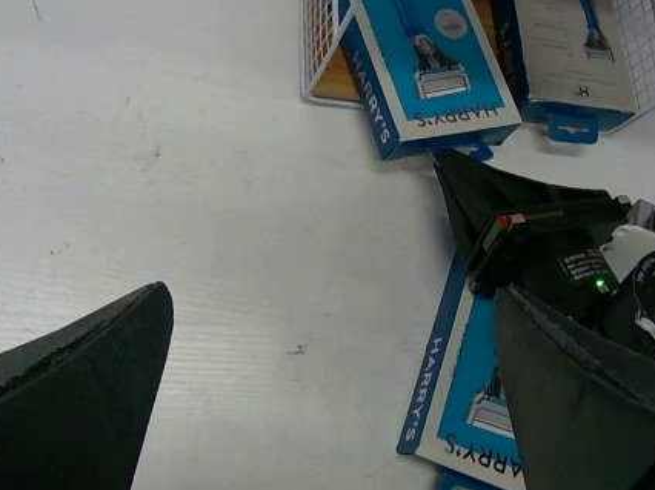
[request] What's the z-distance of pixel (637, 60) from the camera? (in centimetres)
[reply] ~59.2 cm
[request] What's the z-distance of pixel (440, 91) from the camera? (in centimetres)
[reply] ~45.4 cm
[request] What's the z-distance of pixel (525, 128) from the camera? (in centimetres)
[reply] ~53.3 cm
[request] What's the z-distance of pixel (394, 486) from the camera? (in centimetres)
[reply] ~41.4 cm
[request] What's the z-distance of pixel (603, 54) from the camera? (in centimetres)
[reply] ~52.1 cm
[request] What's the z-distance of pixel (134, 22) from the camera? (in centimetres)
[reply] ~44.9 cm
